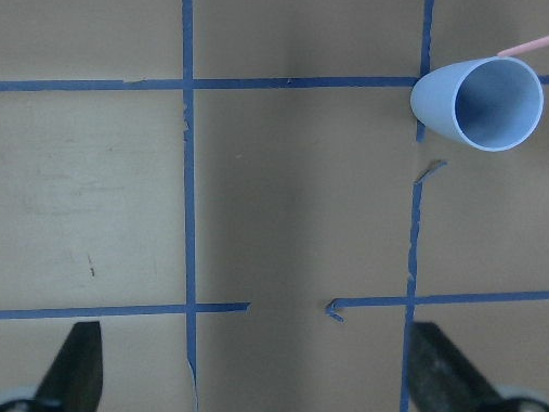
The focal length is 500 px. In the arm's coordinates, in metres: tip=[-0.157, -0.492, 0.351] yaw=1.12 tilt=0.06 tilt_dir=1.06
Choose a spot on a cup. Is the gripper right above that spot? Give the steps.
Cup: pixel (484, 103)
Spot straight below the gripper: (206, 169)
Gap right in the picture ≈ 0.266 m
Gap up in the picture ≈ 0.062 m
Picture right, in the arm's axes = (cos(yaw), sin(yaw)) = (cos(1.12), sin(1.12)) = (0.436, 0.900)
Picture up, in the arm's axes = (-sin(yaw), cos(yaw)) = (-0.900, 0.436)
Move = gap right * picture right + gap up * picture up = 0.266 * (0.436, 0.900) + 0.062 * (-0.900, 0.436) = (0.060, 0.266) m
New position = tip + move = (-0.157, -0.492) + (0.060, 0.266) = (-0.097, -0.226) m
Length of the move = sqrt(0.060^2 + 0.266^2) = 0.273 m
Lined up (within 0.02 m)? 0.273 >= 0.02, so no
